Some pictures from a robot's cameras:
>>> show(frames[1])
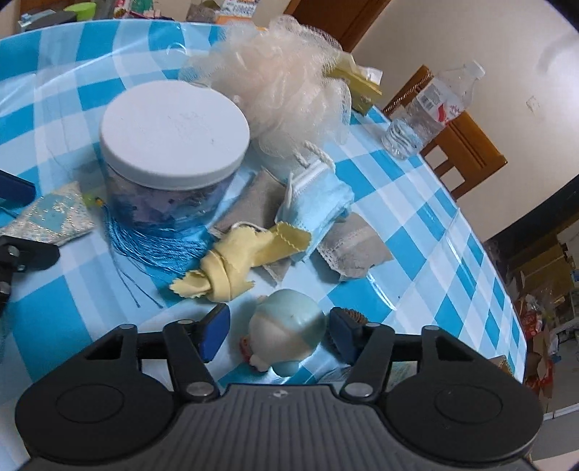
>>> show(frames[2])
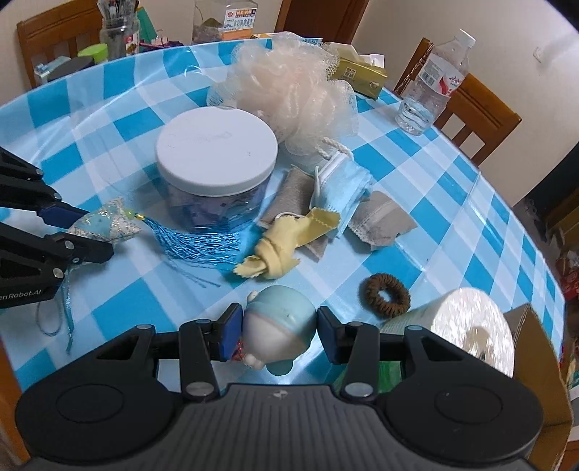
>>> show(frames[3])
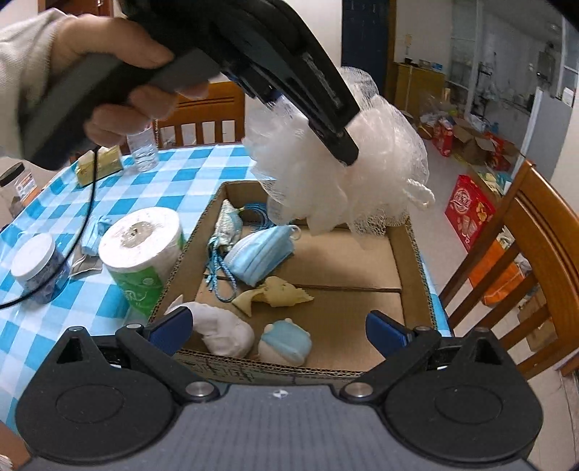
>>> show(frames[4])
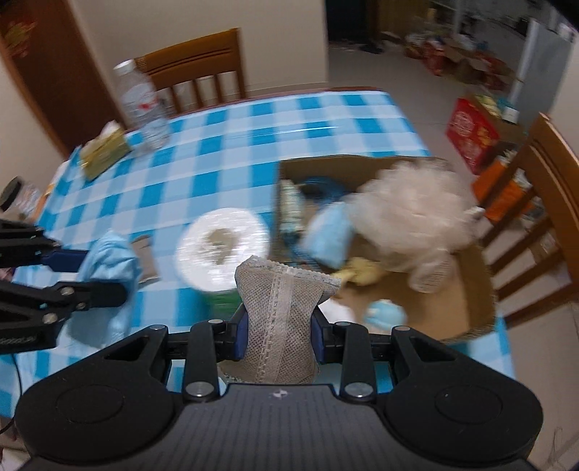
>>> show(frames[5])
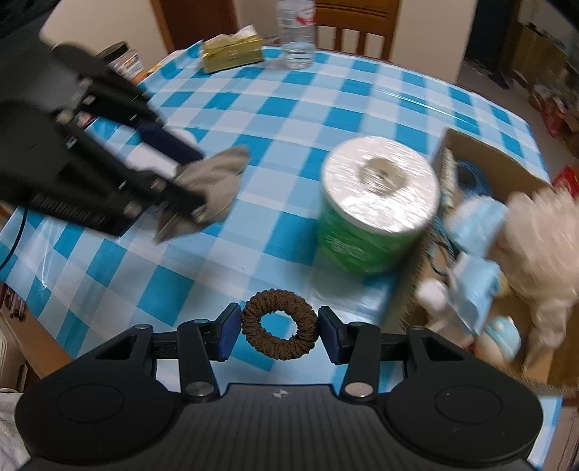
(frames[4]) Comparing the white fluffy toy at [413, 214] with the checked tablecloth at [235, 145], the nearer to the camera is the white fluffy toy.
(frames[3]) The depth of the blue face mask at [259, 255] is 310 mm.
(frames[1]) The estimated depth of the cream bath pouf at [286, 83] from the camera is 171 mm.
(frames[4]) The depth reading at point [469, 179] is 1345 mm.
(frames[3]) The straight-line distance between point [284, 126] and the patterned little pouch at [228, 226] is 192 mm.
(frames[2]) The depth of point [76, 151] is 242 mm.
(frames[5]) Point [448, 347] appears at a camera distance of 69 mm.
